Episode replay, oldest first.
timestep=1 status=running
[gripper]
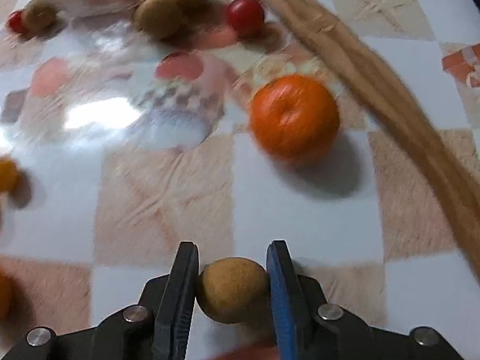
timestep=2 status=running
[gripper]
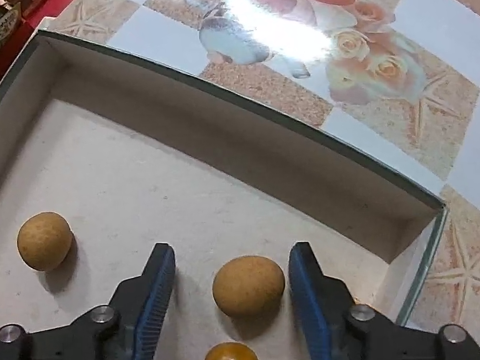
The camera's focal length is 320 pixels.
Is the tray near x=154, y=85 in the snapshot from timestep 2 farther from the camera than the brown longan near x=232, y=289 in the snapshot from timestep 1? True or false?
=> true
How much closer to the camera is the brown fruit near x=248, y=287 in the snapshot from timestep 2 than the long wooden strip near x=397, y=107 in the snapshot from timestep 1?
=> 1.4 in
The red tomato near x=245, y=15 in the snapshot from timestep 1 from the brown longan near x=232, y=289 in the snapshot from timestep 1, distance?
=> 5.4 in
